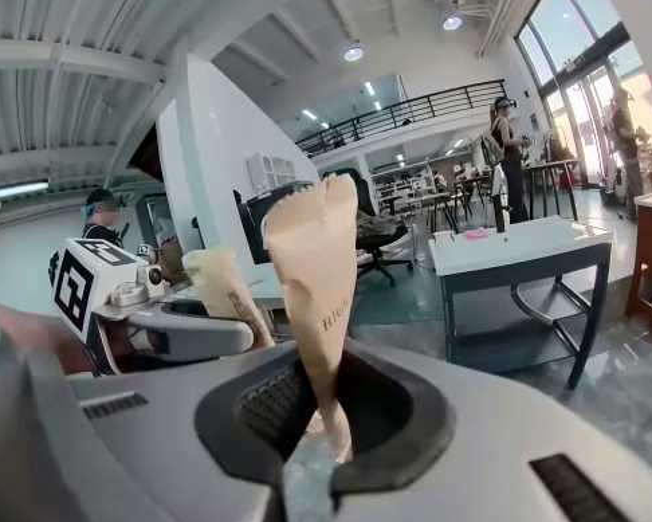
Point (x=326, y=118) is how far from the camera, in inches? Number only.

224.0

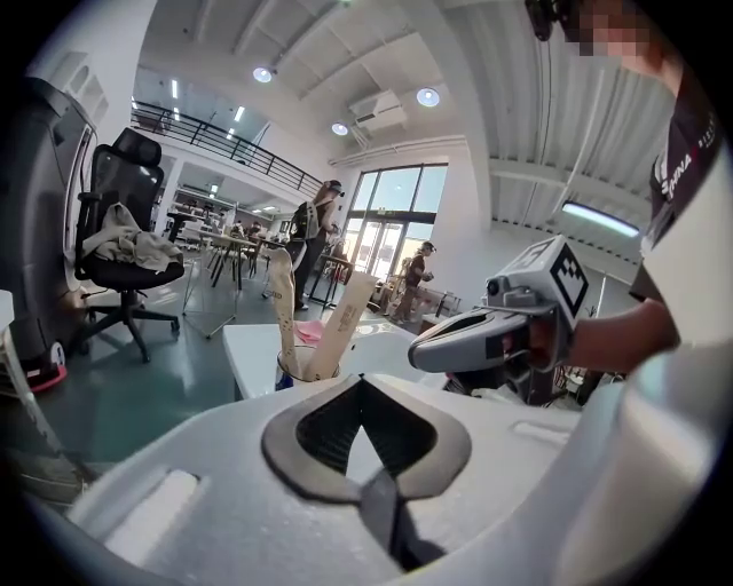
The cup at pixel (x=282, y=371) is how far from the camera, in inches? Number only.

6.5

